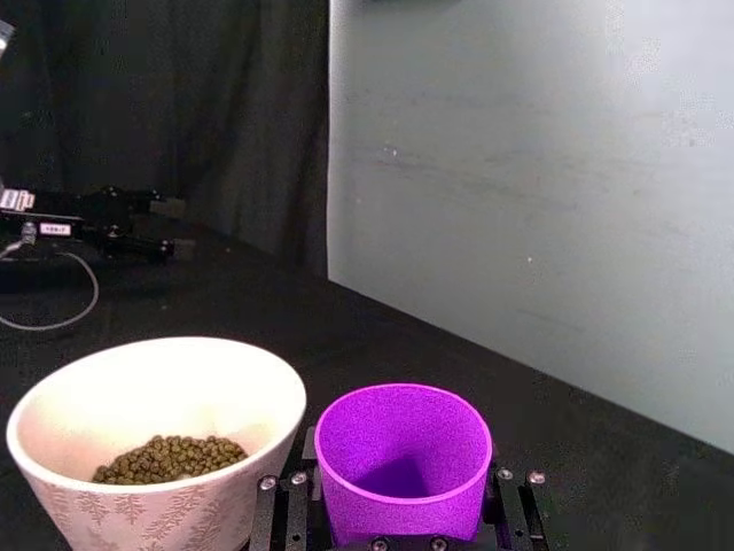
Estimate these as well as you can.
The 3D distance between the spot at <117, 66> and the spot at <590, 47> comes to 29.0 inches.
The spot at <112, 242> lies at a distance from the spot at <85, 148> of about 19.0 inches.
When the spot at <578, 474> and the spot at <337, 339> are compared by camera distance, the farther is the spot at <337, 339>.
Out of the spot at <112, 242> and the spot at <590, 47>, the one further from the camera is the spot at <590, 47>.
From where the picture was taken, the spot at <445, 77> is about 31.5 inches away.
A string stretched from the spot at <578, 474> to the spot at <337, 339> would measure 10.1 inches.
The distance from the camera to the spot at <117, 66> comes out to 29.1 inches.
